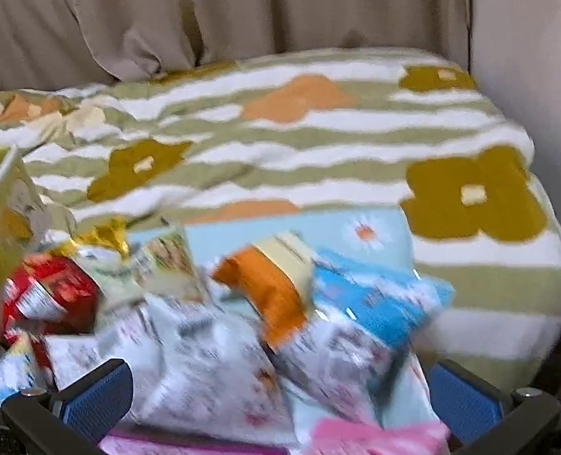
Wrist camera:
[request] The green-striped flowered blanket near (271, 133) is it farther from camera than the spot at (524, 379)?
[reply] Yep
[request] How far is the spot at (465, 197) away from the green-striped flowered blanket near (271, 133) (centimeters)? Digits only.
[reply] 44.9
[request] Depth to the spot at (331, 382), please. (Unit: centimeters) Digits only.
[reply] 30.1
[request] In this picture, how far from the camera is the spot at (316, 116) (centimeters)? Digits only.
[reply] 105.6
[request] If I drew a straight line from the spot at (331, 382) to the spot at (282, 263), how long would it be (centimeters)? Digits only.
[reply] 11.2
